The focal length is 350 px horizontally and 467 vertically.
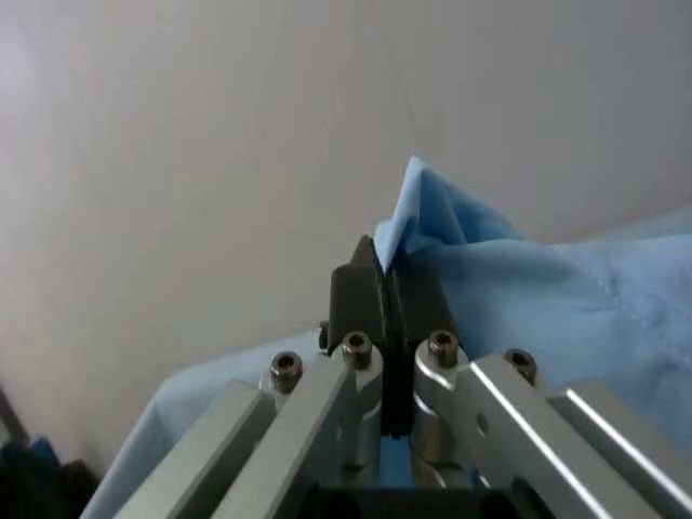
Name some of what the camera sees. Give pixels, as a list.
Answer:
- blue shirt [507,281]

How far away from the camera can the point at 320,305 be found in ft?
2.492

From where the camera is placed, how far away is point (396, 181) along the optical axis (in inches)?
24.71
